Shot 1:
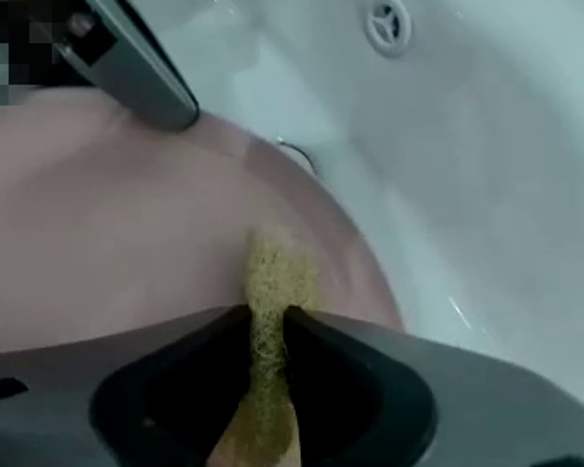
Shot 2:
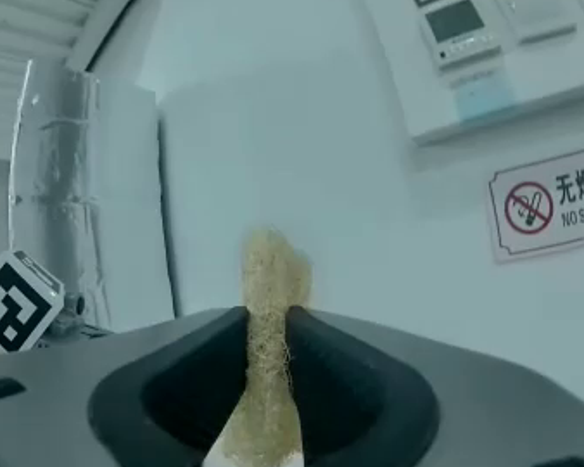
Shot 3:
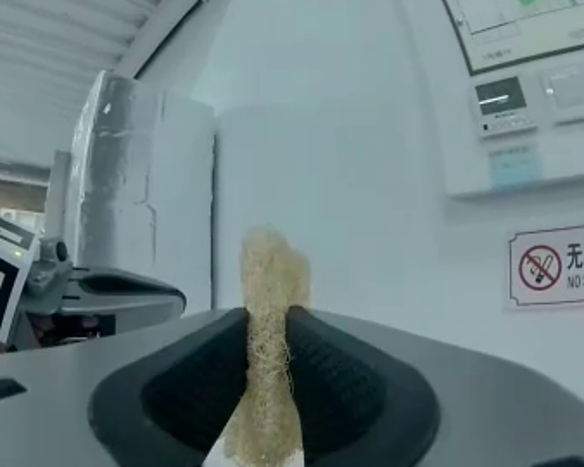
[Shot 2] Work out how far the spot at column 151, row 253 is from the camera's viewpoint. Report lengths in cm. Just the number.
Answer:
60
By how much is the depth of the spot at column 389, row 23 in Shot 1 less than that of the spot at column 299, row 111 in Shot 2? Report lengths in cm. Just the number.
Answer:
34
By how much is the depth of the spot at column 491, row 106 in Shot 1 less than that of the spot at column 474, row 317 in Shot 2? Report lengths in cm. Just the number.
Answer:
24
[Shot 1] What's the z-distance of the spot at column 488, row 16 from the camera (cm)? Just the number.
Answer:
7
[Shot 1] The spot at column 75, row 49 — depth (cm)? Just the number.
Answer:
7
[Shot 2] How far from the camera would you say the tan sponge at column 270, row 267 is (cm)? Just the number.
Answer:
12
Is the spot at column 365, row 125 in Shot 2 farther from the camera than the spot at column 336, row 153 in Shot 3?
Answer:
No
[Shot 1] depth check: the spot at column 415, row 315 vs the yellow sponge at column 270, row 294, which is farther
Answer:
spot at column 415, row 315
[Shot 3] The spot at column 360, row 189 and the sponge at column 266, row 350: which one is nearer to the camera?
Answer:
sponge at column 266, row 350
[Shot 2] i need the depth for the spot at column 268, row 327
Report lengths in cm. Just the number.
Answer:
11
